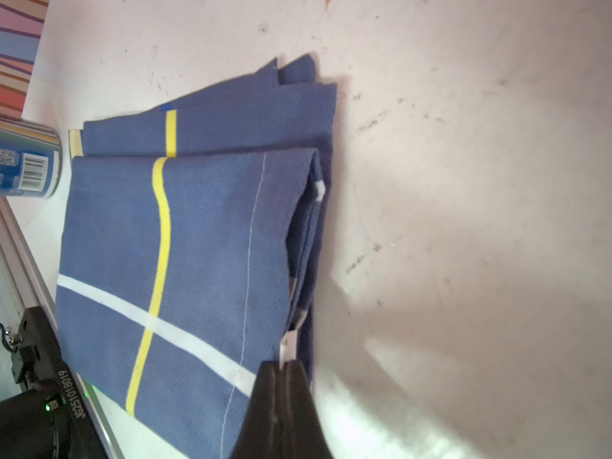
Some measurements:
**Question:** How much distance separates the camera from the spot at (199, 166)?
**Answer:** 12.6 centimetres

**Question:** How much distance separates the camera from the spot at (380, 393)?
**Answer:** 10.6 centimetres

**Question:** How much distance separates the camera from the spot at (197, 175)?
**Answer:** 12.6 centimetres

**Question:** How much distance separates the camera from the spot at (162, 86)?
**Answer:** 16.1 centimetres

